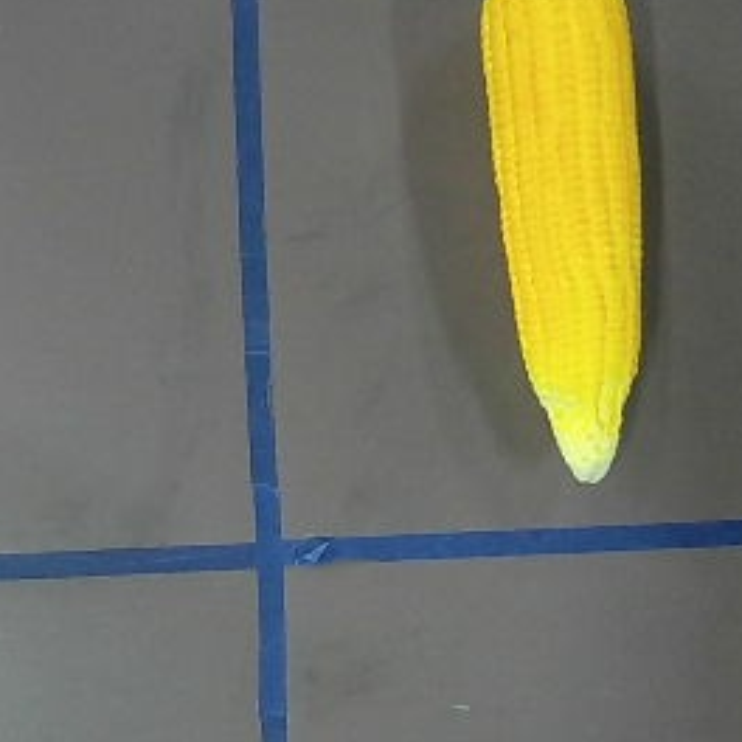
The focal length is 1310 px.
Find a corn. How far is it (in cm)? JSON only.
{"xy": [552, 18], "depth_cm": 44.3}
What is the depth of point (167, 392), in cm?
49.1
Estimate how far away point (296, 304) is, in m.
0.490
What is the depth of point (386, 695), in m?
0.497
